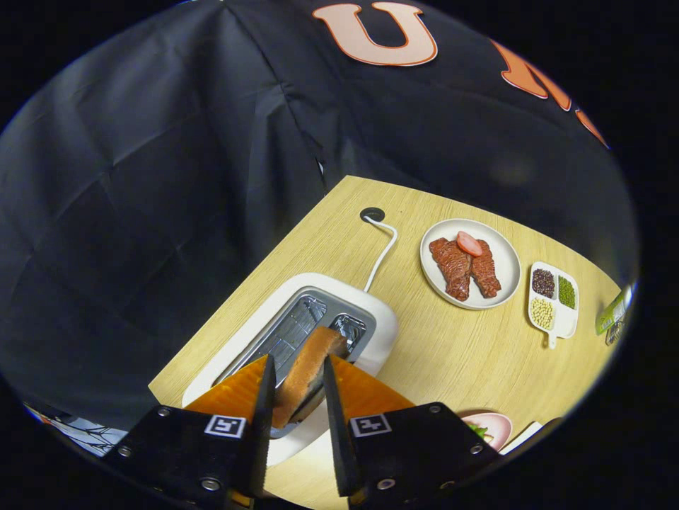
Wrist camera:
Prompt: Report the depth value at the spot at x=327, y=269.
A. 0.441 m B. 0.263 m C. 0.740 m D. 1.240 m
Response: A. 0.441 m

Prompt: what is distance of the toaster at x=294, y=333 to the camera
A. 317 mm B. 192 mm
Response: B. 192 mm

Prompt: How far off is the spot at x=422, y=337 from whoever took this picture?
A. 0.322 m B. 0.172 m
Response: A. 0.322 m

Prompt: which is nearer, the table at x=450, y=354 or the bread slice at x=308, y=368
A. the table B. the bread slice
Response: B. the bread slice

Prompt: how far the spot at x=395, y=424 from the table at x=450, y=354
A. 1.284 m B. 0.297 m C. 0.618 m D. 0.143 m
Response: B. 0.297 m

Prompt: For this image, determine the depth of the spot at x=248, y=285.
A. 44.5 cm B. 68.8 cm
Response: A. 44.5 cm

